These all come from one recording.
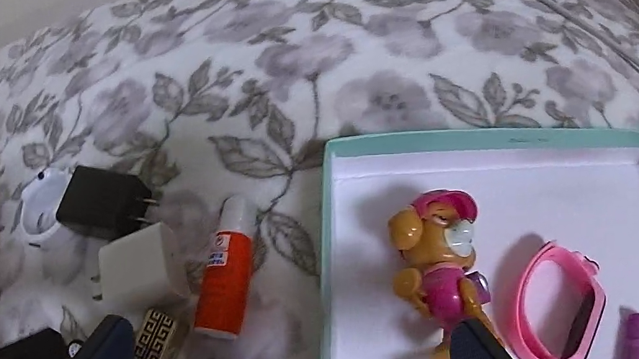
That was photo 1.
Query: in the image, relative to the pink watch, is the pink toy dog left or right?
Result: left
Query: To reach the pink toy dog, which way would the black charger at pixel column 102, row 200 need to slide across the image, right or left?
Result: right
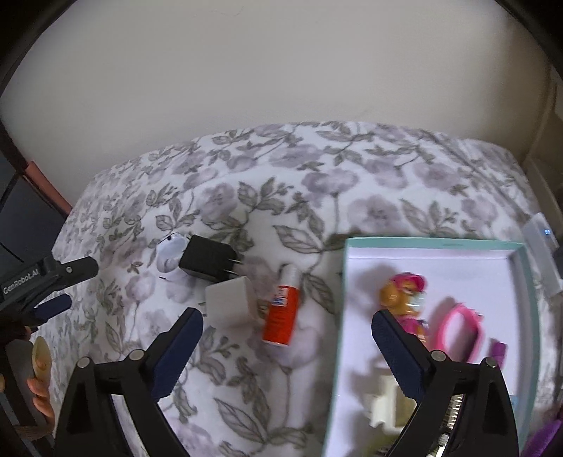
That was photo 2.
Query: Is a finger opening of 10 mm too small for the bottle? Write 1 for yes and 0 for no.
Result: 1
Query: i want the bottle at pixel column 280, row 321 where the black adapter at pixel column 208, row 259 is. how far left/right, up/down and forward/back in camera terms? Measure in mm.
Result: left by 75 mm / up by 49 mm / forward by 38 mm
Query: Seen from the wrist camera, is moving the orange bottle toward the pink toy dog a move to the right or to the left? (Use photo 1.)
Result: right
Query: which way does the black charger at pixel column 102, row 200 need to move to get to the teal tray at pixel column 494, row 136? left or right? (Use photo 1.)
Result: right
